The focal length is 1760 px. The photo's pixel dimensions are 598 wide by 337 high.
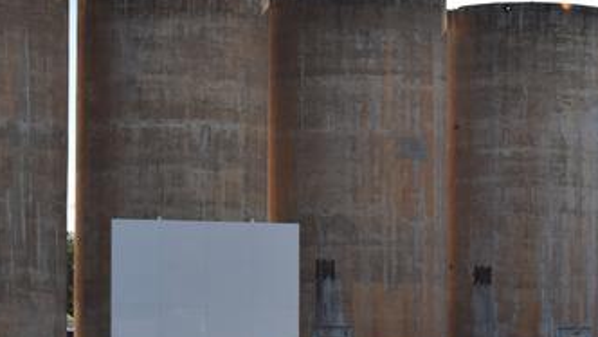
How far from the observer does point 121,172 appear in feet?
202

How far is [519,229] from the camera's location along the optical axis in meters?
67.4

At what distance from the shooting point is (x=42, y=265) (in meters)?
59.7

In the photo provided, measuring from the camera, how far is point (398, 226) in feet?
212

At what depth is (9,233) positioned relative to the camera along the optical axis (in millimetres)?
59086

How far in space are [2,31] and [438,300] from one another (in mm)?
18954

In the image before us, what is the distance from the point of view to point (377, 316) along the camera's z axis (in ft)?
210

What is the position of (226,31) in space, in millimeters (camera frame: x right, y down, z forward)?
(-2544, -4787, 62017)

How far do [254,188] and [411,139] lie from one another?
259 inches

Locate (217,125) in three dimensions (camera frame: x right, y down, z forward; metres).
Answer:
(-2.84, -1.50, 61.39)

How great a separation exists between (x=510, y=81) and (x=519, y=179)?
381cm

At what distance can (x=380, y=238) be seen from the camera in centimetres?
6419

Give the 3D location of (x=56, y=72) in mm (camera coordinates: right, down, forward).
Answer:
(-8237, -3242, 60608)

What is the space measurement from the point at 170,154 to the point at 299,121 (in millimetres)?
6017

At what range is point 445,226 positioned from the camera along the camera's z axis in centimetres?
6695

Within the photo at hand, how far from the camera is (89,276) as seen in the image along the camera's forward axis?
62355mm

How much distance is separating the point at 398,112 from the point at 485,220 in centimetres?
613

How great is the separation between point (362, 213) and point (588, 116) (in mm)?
10731
